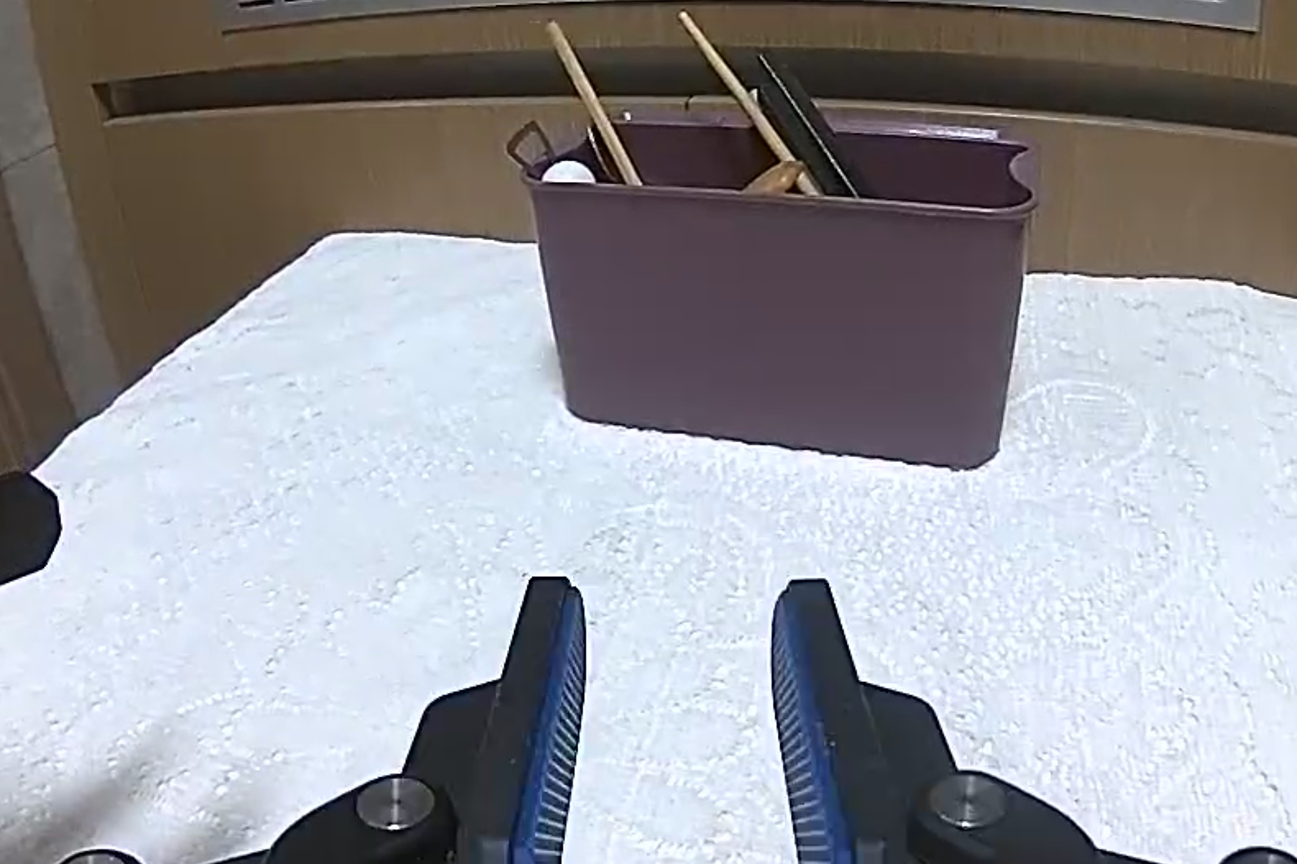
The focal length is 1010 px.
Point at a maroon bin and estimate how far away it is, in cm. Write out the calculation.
Position in the image: (857, 327)
Opposite edges: (539, 246), (1018, 305)
Size in the image = sqrt((1018 - 539)**2 + (305 - 246)**2) = 483 px
True size ~ 17.6 cm
Distance from the camera = focal length * true size / size in the image = 1010 * 17.6 / 483 = 36.8 cm
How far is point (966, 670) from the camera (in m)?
0.279
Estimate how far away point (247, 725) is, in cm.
27.2
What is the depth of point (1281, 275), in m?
0.455
